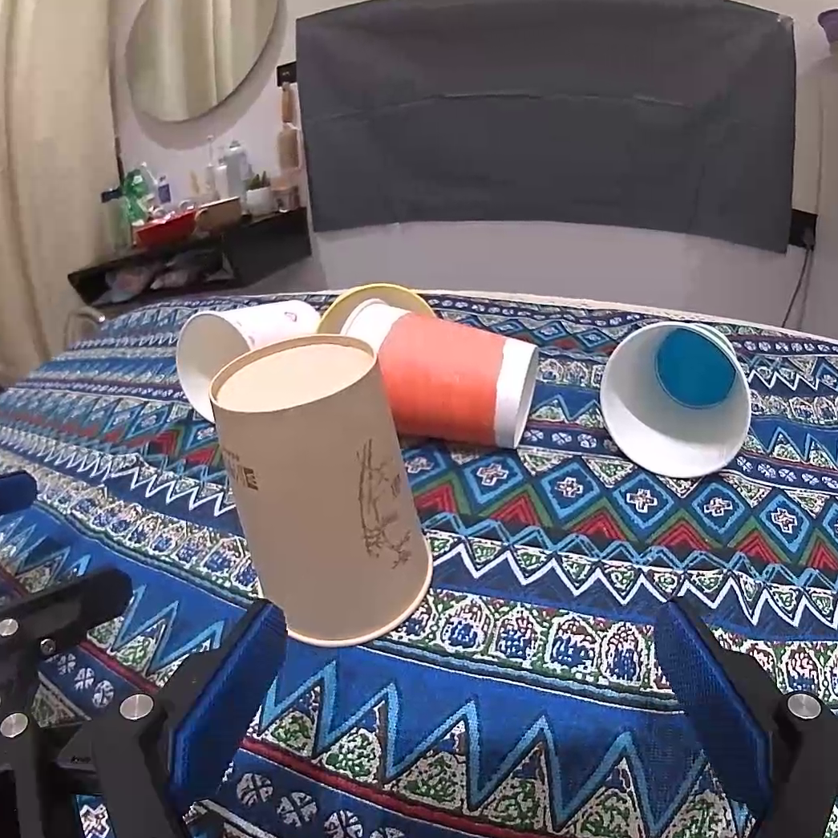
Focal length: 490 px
- What's the camera depth reading for the grey cloth at (636, 107)? Round it.
- ~79 centimeters
- please estimate depth for the tan cup at (315, 469)
Round it.
- ~13 centimeters
- Could a parallel gripper set to 10 centimeters close around the tan cup at (315, 469)? True or false?
- true
